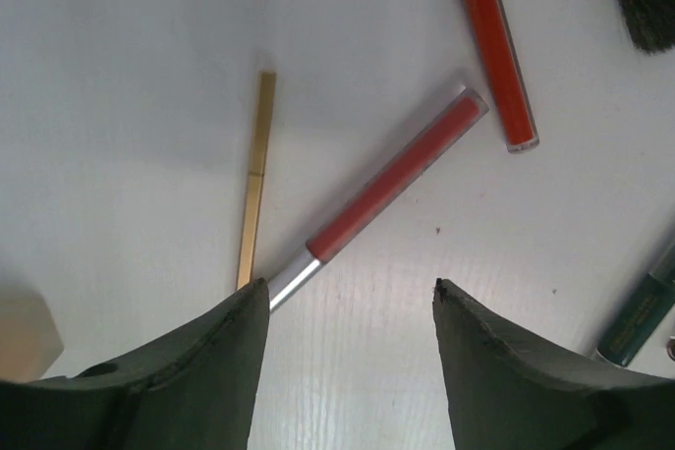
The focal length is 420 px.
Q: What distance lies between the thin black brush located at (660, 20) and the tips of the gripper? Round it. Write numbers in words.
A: fifteen centimetres
